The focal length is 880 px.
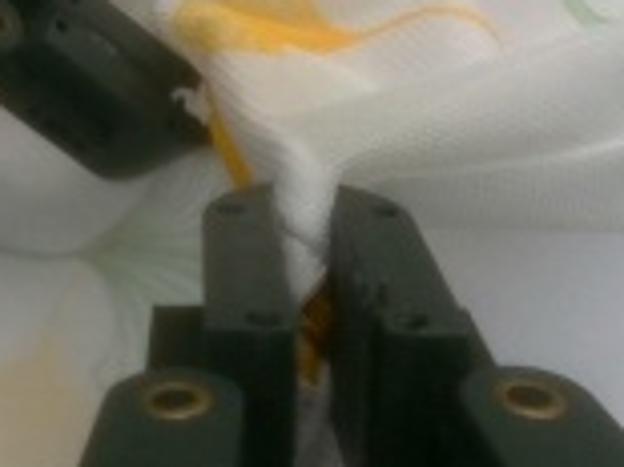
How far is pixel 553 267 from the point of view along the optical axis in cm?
23.5

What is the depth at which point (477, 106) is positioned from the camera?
0.527 ft

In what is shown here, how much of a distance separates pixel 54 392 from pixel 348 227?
105 millimetres

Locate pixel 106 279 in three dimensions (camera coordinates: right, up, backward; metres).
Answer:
(-0.047, -0.010, -0.194)

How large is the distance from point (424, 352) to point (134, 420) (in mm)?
26

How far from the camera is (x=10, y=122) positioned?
0.683 feet

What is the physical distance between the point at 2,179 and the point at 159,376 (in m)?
0.142

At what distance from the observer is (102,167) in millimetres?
168

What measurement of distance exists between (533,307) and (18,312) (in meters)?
0.125

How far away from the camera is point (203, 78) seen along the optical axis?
6.51 inches

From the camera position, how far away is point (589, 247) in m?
0.242

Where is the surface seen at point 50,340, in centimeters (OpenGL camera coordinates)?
(-5.6, -2.3, -18.4)

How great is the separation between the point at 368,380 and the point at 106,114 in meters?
0.098

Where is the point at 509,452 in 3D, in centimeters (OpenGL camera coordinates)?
(1.4, -1.6, -6.5)

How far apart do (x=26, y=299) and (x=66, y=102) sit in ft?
0.168

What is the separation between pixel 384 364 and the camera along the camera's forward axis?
0.078 metres

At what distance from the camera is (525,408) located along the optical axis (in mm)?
70

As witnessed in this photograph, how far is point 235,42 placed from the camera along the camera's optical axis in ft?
0.519
